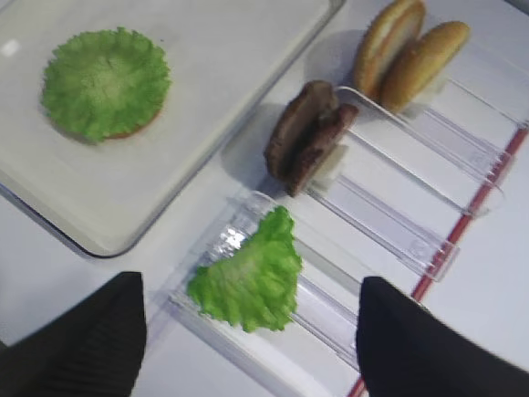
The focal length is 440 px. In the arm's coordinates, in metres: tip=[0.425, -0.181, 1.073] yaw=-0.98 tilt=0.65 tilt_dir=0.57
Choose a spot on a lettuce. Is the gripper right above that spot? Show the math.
Lettuce: pixel (246, 289)
Spot straight below the gripper: (247, 317)
Offset right in the image ~ -0.001 m
Offset up in the image ~ 0.020 m
Image right, in the arm's axes = (cos(yaw), sin(yaw)) = (cos(-0.98), sin(-0.98)) = (0.557, -0.830)
Image up, in the arm's axes = (-sin(yaw), cos(yaw)) = (0.830, 0.557)
Move = offset right * image right + offset up * image up = -0.001 * (0.557, -0.830) + 0.020 * (0.830, 0.557) = (0.016, 0.012) m
Goal = tip + move = (0.425, -0.181) + (0.016, 0.012) = (0.441, -0.169) m
Distance to move = sqrt(0.016**2 + 0.012**2) = 0.02000 m
Lined up (within 0.02 m)? 0.02000 >= 0.02, so no
